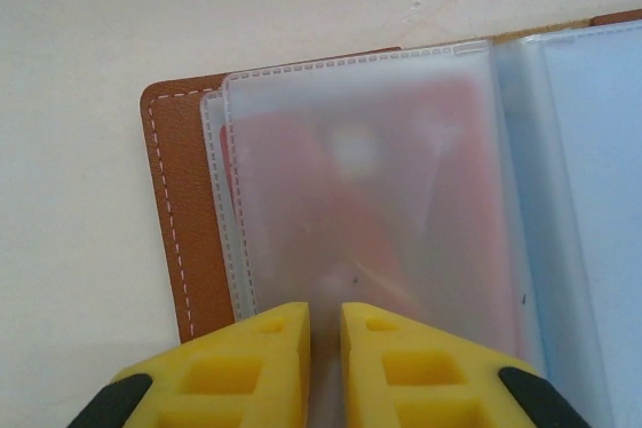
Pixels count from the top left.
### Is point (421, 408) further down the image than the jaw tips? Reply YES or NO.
YES.

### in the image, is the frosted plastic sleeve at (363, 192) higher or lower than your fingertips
Higher.

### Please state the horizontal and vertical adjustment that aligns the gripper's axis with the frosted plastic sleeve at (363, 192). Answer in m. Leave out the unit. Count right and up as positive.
[0.008, 0.026]

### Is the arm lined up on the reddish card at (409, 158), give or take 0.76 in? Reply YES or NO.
NO.

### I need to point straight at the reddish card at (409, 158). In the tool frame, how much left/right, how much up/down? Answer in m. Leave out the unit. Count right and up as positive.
[0.017, 0.032]

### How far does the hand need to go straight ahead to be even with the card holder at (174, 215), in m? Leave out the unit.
0.013

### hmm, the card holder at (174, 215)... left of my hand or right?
left

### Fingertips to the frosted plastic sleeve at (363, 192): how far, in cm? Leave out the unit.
2.9

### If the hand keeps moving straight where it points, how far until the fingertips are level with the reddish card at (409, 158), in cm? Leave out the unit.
1.3

